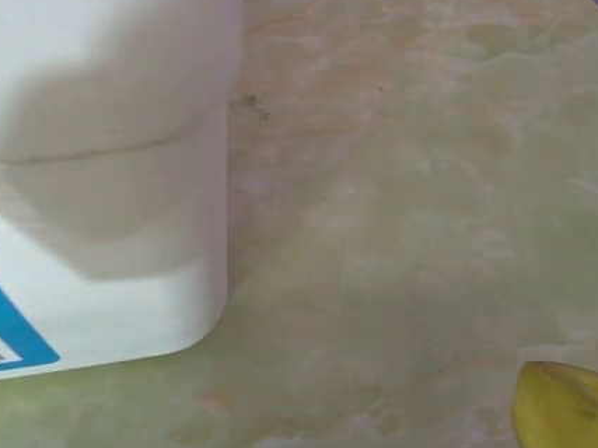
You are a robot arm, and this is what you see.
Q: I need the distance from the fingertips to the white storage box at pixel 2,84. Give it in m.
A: About 0.062 metres.
